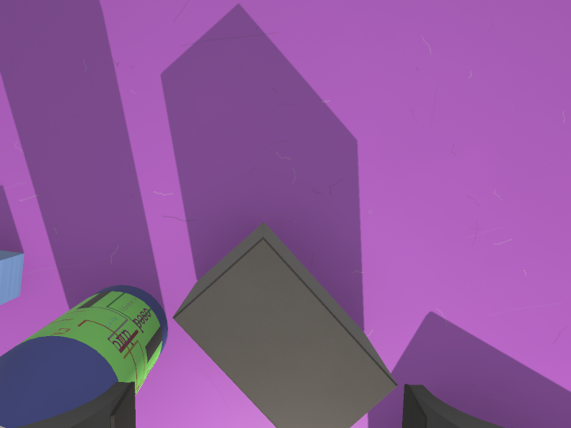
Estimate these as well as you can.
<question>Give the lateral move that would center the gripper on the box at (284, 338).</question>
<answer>5 mm right</answer>
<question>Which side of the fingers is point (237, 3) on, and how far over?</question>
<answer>18 mm left</answer>
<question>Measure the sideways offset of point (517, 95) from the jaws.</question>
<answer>136 mm right</answer>
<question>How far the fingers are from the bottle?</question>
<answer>72 mm</answer>
